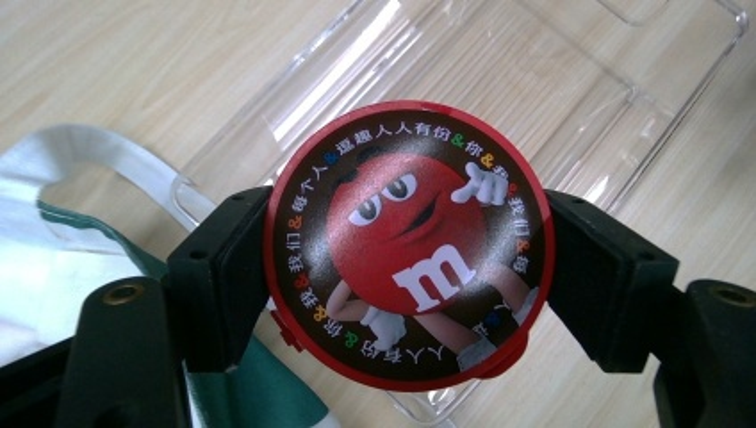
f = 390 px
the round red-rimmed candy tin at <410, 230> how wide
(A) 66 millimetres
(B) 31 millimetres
(A) 66 millimetres
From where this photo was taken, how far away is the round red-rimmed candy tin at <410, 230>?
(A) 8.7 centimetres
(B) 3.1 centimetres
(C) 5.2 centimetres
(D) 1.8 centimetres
(A) 8.7 centimetres
